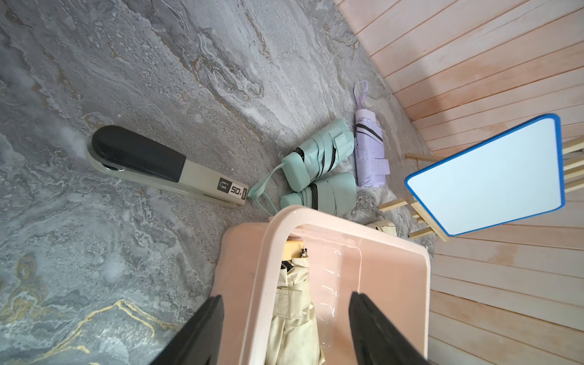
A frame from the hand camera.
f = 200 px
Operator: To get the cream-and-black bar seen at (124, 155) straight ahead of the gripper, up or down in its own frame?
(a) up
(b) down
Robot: a
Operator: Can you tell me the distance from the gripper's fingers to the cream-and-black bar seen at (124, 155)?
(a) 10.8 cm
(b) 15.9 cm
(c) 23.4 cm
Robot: b
